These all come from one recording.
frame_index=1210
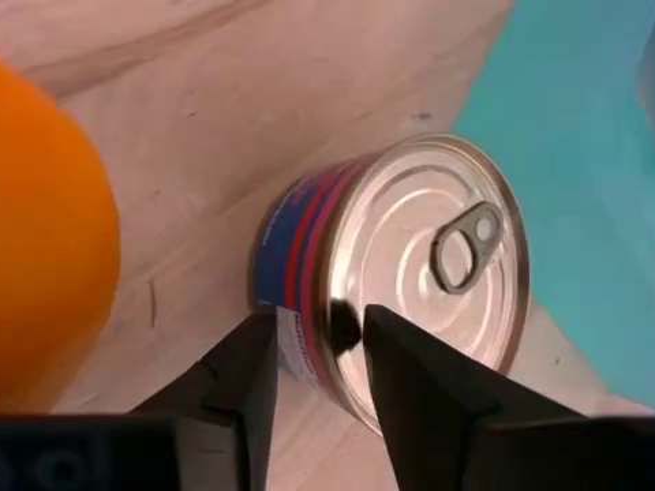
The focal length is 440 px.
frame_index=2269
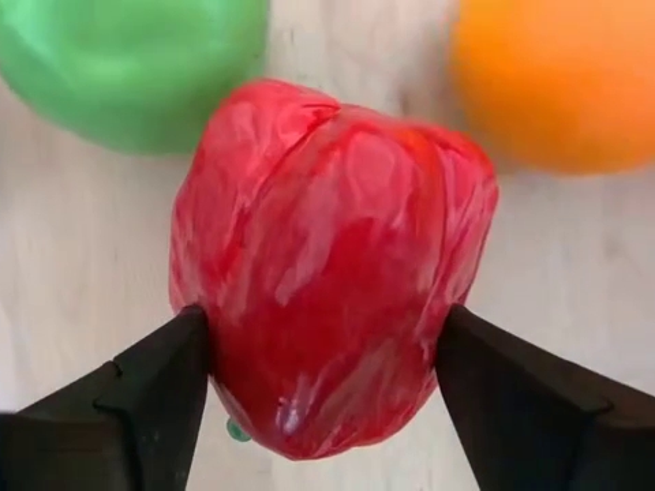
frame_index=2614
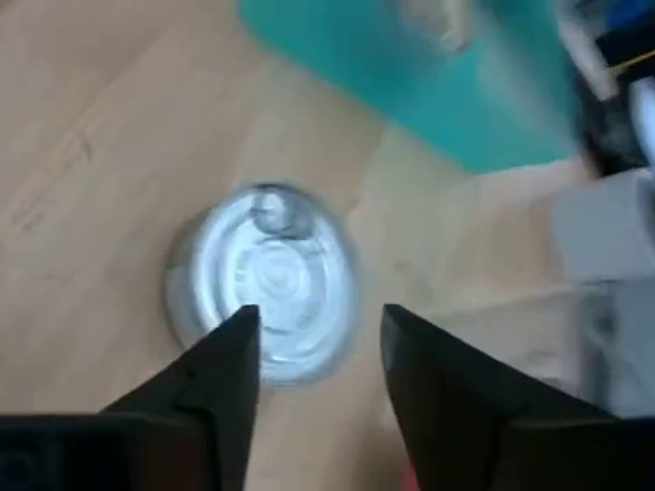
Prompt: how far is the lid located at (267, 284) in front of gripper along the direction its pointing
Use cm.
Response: Around 7 centimeters

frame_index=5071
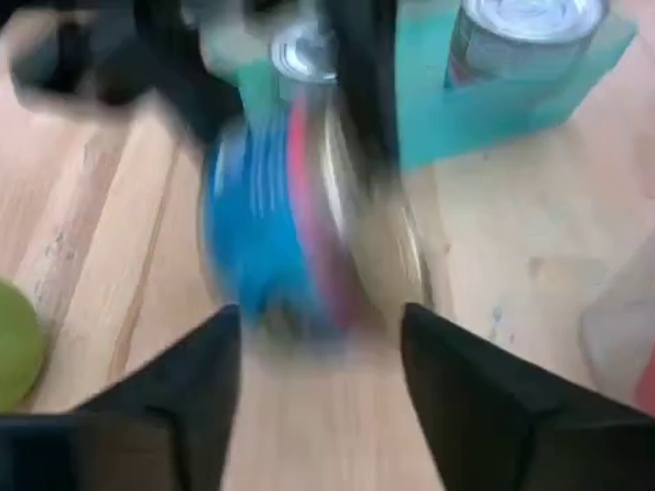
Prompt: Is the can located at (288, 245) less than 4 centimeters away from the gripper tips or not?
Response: Yes

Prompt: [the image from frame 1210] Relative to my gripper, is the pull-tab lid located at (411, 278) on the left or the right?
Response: Right

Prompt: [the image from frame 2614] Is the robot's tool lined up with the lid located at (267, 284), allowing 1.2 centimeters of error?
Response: No

